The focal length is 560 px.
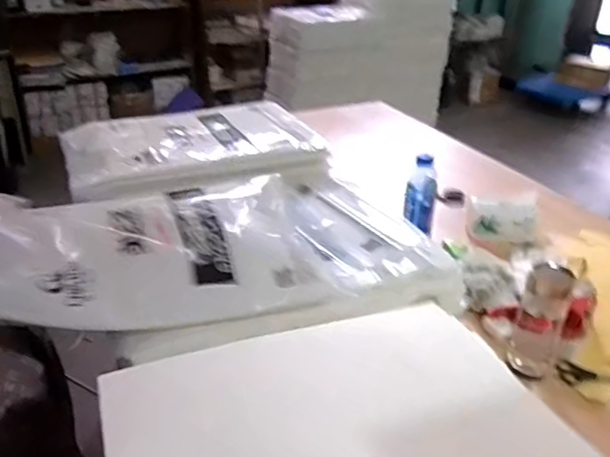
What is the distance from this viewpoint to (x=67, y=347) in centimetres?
112.7

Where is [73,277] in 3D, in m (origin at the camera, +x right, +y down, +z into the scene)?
(-0.353, 0.075, 0.832)

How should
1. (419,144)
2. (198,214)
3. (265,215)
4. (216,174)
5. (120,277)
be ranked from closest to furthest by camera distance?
(120,277) < (198,214) < (265,215) < (216,174) < (419,144)

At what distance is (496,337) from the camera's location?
1023 mm

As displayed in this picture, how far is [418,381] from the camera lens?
2.433 ft

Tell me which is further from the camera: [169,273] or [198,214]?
[198,214]

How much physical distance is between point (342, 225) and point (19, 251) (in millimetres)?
607

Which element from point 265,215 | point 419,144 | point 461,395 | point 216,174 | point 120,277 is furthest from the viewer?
point 419,144

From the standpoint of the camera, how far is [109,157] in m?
1.329

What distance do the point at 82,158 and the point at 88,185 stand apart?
0.487 ft

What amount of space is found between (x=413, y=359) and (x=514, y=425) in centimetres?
14.4

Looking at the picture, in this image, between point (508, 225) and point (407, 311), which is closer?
point (407, 311)

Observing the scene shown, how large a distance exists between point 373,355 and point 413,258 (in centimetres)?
30.2

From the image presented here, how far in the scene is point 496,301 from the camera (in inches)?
41.71

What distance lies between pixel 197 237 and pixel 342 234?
1.024 ft

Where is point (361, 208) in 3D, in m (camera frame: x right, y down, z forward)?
(0.126, -0.044, 1.272)

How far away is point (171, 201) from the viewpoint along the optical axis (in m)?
1.004

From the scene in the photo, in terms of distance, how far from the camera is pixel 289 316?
892 millimetres

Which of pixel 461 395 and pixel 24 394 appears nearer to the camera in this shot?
pixel 461 395

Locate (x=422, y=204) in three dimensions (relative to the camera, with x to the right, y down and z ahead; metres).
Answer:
(0.263, -0.054, 1.275)

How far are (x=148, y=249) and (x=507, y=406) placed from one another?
566 millimetres

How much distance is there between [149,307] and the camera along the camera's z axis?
2.750ft

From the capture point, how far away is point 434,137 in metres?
1.922
